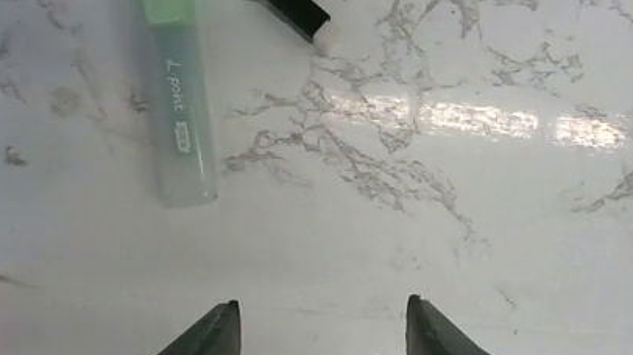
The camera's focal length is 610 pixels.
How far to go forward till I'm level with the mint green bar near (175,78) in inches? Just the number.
5.0
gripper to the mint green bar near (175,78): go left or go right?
left
